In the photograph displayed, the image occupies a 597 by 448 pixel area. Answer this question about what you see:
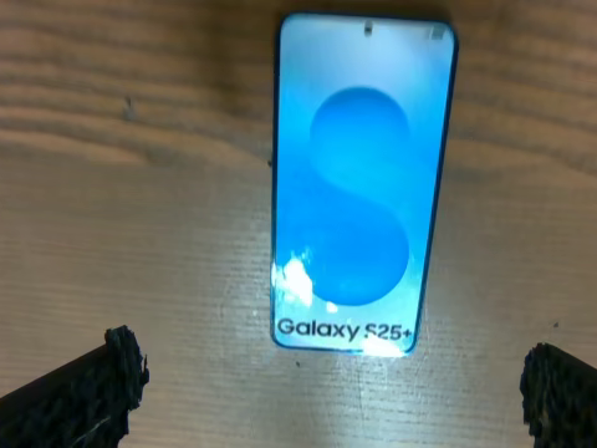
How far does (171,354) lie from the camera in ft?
0.736

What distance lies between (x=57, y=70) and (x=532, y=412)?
21.4cm

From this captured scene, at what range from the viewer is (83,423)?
0.274 feet

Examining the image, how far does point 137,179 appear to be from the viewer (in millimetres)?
195

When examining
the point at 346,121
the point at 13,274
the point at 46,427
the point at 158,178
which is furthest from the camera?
the point at 13,274

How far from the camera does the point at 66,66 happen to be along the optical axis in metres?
0.182

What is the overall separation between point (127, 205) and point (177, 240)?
0.028 m

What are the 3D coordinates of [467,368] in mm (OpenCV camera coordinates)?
(94, 81, 217)

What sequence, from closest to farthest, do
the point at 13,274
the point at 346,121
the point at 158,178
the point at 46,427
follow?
the point at 46,427, the point at 346,121, the point at 158,178, the point at 13,274

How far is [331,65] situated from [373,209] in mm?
65

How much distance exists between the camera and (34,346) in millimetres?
227

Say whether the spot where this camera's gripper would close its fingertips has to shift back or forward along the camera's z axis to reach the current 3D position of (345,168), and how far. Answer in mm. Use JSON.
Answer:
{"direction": "forward", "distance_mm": 83}

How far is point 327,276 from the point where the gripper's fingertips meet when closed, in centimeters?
10.0

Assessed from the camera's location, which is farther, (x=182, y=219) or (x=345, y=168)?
(x=182, y=219)

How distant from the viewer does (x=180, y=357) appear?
0.225 m

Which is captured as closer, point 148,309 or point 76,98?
point 76,98

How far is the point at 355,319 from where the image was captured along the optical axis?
20.1 centimetres

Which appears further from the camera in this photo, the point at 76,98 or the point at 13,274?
the point at 13,274

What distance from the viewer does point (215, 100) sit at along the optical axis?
0.596 ft

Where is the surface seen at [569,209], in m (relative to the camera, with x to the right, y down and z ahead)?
(0.132, -0.007, 0.186)

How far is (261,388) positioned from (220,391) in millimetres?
23

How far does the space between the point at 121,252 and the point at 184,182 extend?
5.0 centimetres

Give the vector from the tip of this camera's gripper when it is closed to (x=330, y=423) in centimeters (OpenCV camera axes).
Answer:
(1.1, 8.2, 13.8)

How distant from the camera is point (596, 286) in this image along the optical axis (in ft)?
0.646

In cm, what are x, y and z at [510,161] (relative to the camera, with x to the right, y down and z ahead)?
(9.9, -2.9, 18.1)

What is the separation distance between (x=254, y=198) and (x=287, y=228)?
0.86 inches

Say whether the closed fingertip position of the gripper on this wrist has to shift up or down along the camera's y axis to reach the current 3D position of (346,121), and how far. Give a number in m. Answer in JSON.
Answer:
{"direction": "up", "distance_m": 0.078}
